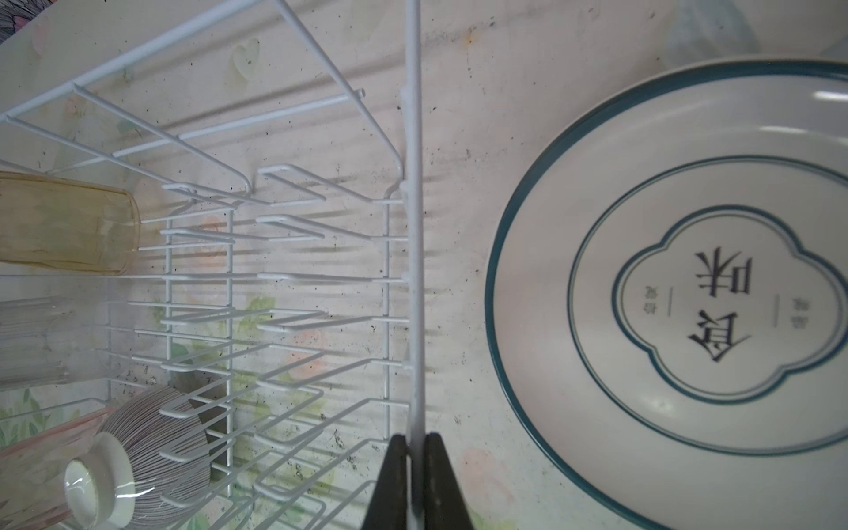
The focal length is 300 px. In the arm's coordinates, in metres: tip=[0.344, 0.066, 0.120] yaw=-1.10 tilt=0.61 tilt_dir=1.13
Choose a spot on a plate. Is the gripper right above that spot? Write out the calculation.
Plate: pixel (666, 256)
Where the gripper would land: (477, 362)
Gap right in the image ≈ 0.092 m
Gap up in the image ≈ 0.060 m
Image right, in the arm's axes = (cos(yaw), sin(yaw)) = (cos(-1.10), sin(-1.10)) = (0.454, -0.891)
Image up, in the arm's axes = (-sin(yaw), cos(yaw)) = (0.891, 0.454)
Move = gap right · image right + gap up · image up = 0.092 · (0.454, -0.891) + 0.060 · (0.891, 0.454) = (0.095, -0.055) m
New position = tip + move = (0.344, 0.066) + (0.095, -0.055) = (0.439, 0.011) m
Distance to move = √(0.095² + (-0.055)²) = 0.110 m
Lined up (within 0.02 m)? 0.110 ≥ 0.02, so no
